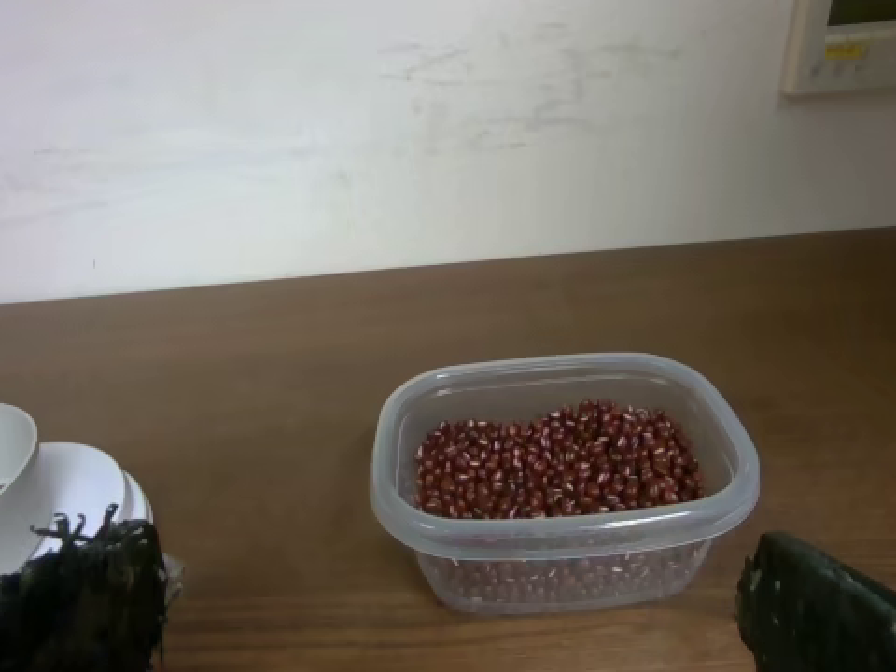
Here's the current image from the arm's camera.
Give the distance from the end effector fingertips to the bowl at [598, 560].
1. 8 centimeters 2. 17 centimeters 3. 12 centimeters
2

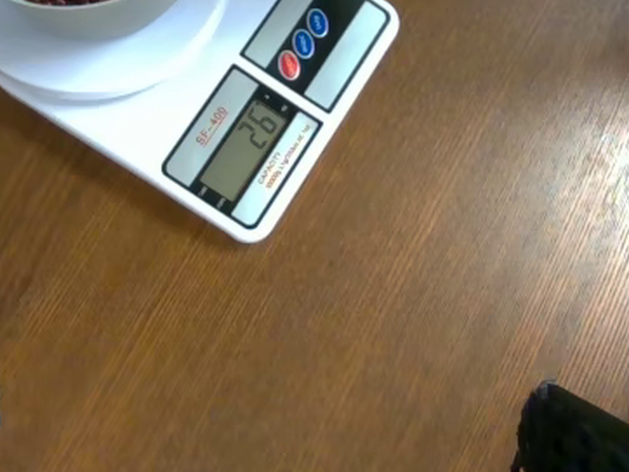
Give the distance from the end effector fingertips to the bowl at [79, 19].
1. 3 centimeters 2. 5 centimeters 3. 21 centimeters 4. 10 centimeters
3

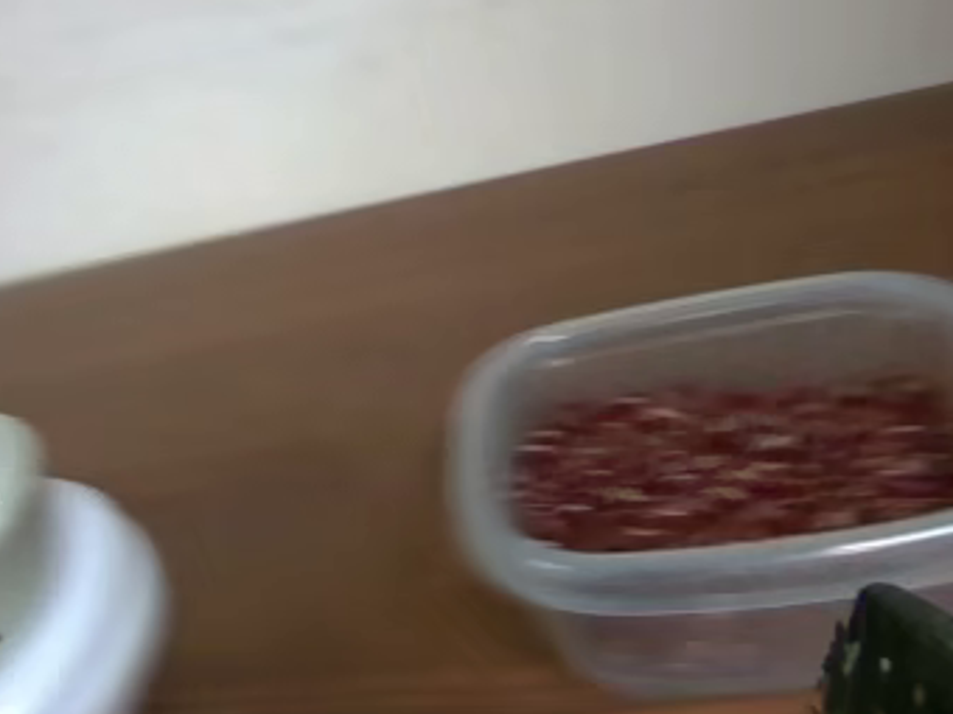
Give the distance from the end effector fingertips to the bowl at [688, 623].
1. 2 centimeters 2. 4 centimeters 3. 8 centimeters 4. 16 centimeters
4

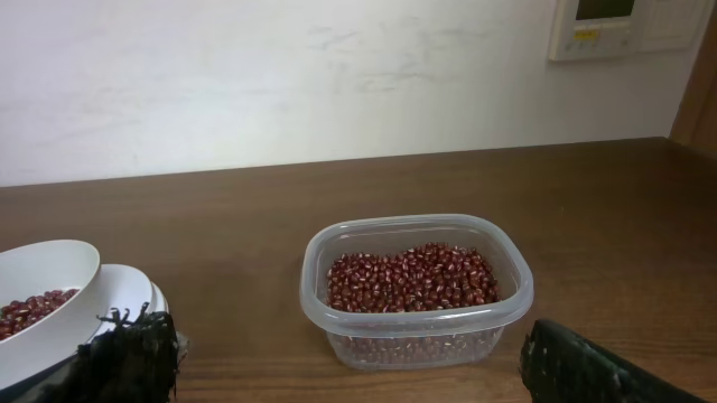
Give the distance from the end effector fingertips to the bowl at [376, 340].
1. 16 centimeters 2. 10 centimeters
1

